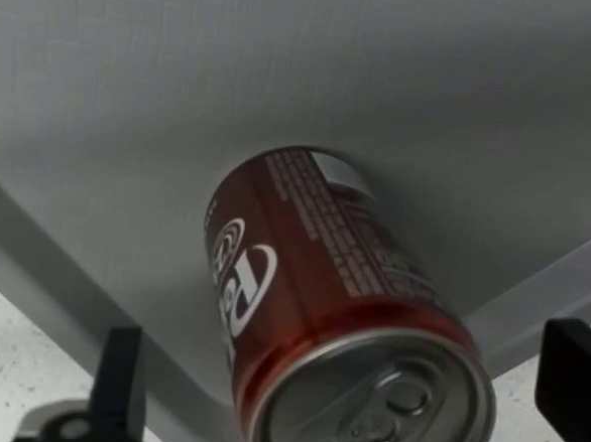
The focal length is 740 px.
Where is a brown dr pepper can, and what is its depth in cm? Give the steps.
Position in the image: (364, 402)
Edge pixels: (232, 372), (433, 290)
Apparent size = √((433 − 232)² + (372 − 290)²) = 217 px
Real size ≈ 5.0 cm
Distance from the camera = focal length × real size / apparent size = 740 × 5.0 / 217 = 17.1 cm
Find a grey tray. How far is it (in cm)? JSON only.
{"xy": [566, 69], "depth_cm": 23.0}
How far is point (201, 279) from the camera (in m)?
0.26
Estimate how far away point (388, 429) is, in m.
0.17
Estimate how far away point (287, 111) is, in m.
0.23
